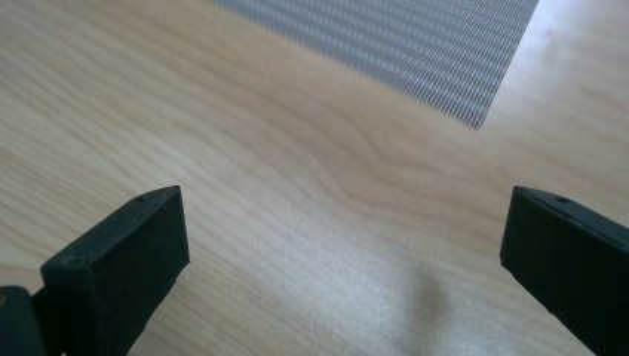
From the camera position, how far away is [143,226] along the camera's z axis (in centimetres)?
6.7

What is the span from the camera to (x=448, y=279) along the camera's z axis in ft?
0.395

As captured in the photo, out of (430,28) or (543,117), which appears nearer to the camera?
(543,117)

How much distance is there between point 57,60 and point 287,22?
0.401ft

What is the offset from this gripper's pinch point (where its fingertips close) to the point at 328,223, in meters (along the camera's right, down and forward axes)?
(-0.003, 0.012, 0.016)

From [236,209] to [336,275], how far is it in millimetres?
46

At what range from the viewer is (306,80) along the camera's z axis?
0.167 meters

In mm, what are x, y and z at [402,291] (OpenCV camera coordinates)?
(32, 41, 117)

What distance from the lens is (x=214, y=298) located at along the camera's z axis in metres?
0.111

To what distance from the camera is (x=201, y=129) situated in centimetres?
14.7

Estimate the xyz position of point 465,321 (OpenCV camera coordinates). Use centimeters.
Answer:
(5.3, 5.1, 11.3)

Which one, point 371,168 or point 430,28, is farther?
point 430,28

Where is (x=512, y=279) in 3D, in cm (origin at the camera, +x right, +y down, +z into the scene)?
(7.6, 3.9, 12.2)

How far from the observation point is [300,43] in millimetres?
181

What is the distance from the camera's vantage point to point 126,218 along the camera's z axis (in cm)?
6.7

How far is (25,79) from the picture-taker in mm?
155

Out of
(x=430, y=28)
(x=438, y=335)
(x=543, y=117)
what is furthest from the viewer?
(x=430, y=28)

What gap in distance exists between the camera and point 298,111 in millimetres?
156

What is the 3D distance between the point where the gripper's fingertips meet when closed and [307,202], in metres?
0.023

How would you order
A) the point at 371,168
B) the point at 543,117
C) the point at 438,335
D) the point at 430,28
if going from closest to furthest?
the point at 438,335, the point at 371,168, the point at 543,117, the point at 430,28

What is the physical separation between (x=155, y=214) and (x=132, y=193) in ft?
0.227

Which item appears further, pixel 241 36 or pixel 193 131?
pixel 241 36

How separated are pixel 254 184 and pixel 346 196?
0.039 m

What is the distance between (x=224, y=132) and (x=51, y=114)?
3.13 inches

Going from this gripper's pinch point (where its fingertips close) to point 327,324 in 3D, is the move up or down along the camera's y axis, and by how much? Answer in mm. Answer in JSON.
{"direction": "down", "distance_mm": 43}

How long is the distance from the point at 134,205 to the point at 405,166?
109mm

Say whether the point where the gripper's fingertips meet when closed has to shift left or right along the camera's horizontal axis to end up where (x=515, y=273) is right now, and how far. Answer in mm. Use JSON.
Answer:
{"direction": "right", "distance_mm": 42}
